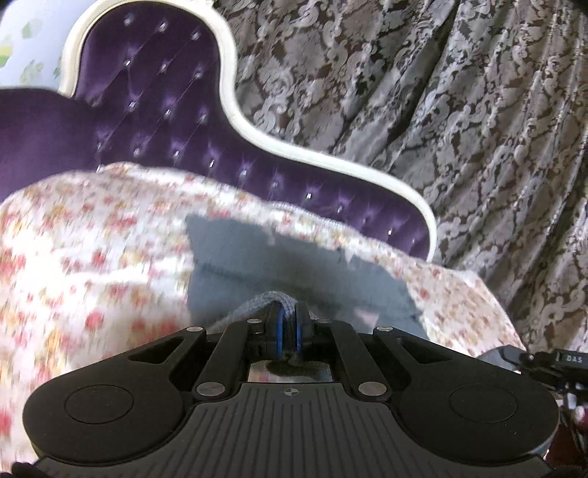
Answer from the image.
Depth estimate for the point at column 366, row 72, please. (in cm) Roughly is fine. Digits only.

61

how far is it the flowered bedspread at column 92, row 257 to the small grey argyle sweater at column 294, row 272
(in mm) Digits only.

288

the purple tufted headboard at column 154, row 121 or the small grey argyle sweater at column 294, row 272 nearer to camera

small grey argyle sweater

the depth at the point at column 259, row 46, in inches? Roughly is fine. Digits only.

24

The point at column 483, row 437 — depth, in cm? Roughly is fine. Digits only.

3

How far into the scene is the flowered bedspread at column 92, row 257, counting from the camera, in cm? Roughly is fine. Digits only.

27

